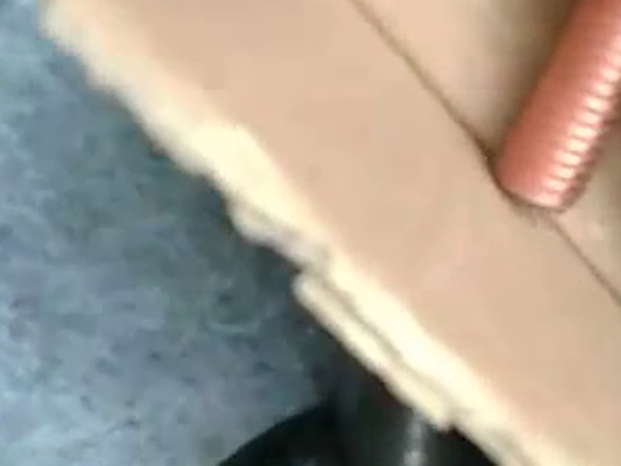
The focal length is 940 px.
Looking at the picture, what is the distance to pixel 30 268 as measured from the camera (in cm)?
11.3

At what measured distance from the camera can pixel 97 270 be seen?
11.2 centimetres

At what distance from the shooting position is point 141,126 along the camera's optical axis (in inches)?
4.07

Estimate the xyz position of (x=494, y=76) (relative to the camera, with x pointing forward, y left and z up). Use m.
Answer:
(0.096, -0.019, 0.016)

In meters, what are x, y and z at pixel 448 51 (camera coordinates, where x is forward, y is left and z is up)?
(0.095, -0.014, 0.019)

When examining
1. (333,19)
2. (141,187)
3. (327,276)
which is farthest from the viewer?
(141,187)

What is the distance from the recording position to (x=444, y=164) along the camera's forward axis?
84 mm

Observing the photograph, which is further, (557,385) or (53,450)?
(53,450)

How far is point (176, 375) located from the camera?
0.378 feet

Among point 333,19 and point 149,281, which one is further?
point 149,281

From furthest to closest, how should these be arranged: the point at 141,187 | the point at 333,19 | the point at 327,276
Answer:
1. the point at 141,187
2. the point at 333,19
3. the point at 327,276

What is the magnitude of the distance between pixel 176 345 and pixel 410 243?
0.05m

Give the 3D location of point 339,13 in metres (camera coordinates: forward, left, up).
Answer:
(0.087, -0.003, 0.020)

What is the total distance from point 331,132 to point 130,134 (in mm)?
42

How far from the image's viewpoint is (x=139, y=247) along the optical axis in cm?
11.0

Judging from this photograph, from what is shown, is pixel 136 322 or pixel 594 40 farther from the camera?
pixel 136 322

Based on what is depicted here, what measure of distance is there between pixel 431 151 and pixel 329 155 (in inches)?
0.80

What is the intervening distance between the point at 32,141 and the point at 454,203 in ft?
0.16

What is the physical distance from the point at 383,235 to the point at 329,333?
0.05 metres

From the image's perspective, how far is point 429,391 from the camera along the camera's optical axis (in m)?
0.06

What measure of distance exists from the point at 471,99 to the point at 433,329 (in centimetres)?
4.2

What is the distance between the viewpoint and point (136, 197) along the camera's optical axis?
10.7 centimetres

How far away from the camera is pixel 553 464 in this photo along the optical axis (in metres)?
0.06
